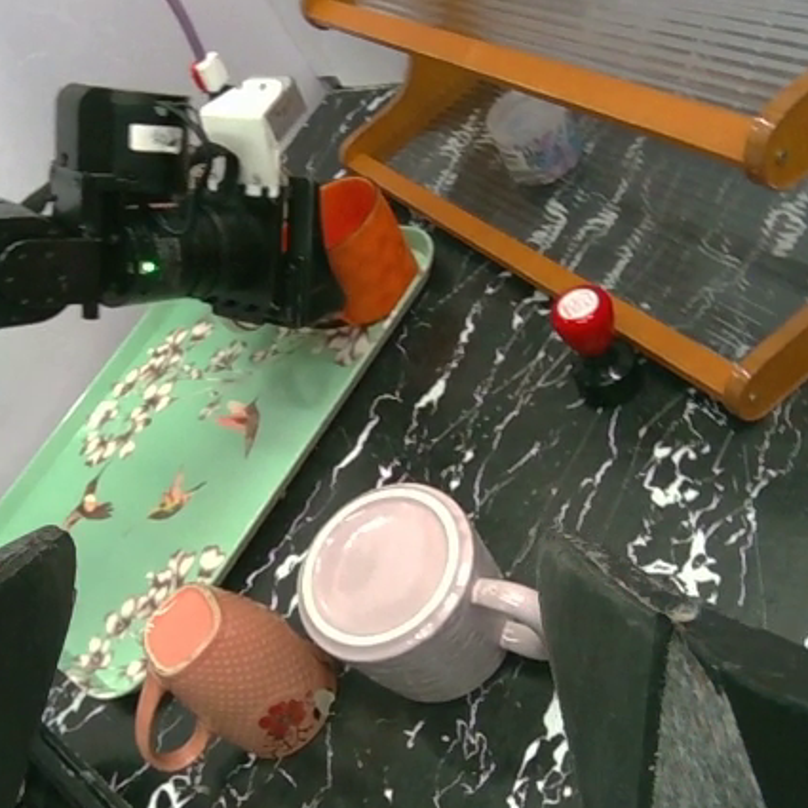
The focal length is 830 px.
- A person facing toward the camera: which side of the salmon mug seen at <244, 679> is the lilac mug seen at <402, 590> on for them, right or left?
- Left
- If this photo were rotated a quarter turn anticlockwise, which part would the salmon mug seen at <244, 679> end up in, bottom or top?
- Bottom
